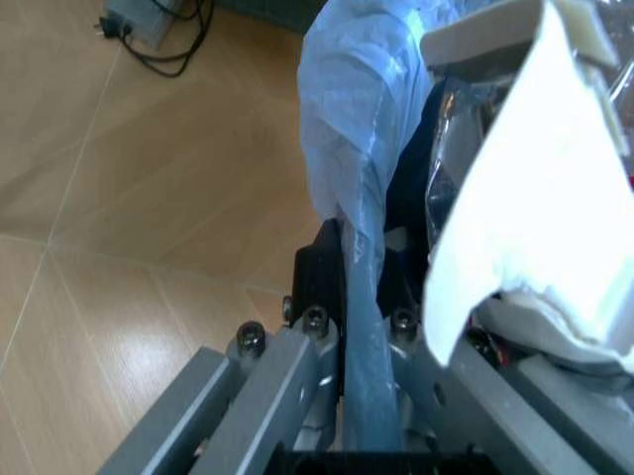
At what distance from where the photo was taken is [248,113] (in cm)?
85.3

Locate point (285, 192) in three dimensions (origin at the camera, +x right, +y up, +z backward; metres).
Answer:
(-0.076, 0.086, -0.808)

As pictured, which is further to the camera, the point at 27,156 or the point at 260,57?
the point at 260,57

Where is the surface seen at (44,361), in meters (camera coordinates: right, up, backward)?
(-0.511, -0.174, -0.607)

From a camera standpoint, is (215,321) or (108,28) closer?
(215,321)

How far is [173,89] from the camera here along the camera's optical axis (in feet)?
2.72

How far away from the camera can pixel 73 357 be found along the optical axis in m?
0.62

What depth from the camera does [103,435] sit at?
59.0 cm

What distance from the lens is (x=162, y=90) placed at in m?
0.82

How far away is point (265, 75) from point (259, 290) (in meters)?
0.46

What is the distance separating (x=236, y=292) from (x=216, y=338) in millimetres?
85

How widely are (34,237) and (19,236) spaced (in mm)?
27

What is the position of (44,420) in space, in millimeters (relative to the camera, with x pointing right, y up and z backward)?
(-488, -244, -580)

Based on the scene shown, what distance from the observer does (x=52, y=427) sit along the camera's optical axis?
57.9 centimetres

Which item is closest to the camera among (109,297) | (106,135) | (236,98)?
(109,297)

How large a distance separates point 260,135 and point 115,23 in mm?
427

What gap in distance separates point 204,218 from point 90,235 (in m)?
0.23

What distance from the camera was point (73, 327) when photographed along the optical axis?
0.63 meters

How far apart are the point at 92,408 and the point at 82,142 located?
1.459ft

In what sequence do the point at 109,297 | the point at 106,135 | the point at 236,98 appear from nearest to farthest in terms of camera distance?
the point at 109,297 → the point at 106,135 → the point at 236,98

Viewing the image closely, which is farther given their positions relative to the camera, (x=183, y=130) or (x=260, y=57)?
(x=260, y=57)

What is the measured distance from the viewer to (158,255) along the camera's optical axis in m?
0.70

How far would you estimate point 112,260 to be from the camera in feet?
2.24
